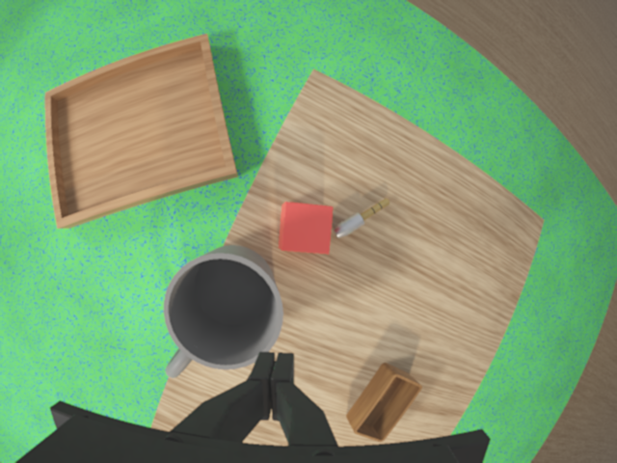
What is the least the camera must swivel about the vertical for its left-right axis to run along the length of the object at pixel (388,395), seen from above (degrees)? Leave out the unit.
58
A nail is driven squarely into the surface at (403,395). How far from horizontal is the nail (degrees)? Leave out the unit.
0
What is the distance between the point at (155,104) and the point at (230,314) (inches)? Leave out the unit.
7.4
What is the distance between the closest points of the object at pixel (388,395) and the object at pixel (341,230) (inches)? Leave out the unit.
4.9
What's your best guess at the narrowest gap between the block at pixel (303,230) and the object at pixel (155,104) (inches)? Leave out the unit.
1.7
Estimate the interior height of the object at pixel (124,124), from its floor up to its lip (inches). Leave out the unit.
0.5
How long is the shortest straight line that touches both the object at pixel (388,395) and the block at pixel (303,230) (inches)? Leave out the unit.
4.8
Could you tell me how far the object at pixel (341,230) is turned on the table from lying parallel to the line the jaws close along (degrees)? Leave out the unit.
32
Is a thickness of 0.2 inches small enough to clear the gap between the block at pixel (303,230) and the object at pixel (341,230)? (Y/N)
Y
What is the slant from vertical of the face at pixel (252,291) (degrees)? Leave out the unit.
90
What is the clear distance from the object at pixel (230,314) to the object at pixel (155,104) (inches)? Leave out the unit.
2.0
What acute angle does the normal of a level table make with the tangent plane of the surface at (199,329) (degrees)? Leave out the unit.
0
